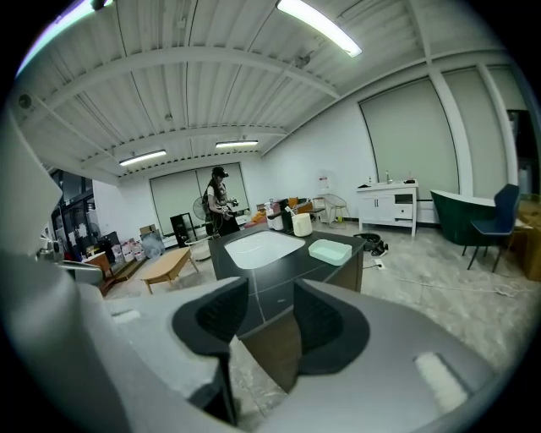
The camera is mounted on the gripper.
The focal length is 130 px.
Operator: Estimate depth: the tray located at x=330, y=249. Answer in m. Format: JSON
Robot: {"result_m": 0.369}
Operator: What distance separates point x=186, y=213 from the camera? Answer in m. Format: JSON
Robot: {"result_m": 3.698}
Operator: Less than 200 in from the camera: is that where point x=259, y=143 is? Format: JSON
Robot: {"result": true}
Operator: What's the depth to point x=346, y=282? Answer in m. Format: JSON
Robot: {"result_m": 0.334}
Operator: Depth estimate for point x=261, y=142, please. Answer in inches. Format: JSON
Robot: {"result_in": 165.8}
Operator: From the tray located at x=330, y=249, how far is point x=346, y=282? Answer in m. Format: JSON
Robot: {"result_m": 0.117}
